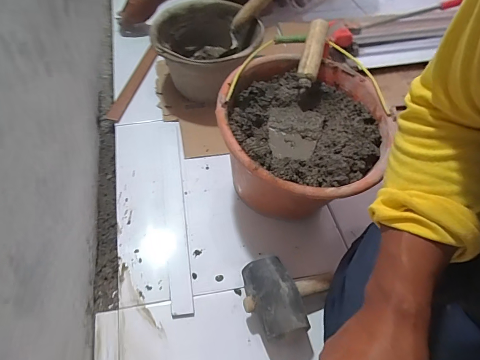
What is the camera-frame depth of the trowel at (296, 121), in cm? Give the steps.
Edge pixels: (313, 20), (302, 160)
True size across the line of sight ≈ 24.7 cm
Apparent size = √((313 - 302)² + (160 - 20)²) = 140 px
Focal length ≈ 320 px
Depth = focal length × true size / apparent size = 320 × 24.7 / 140 = 56.5 cm
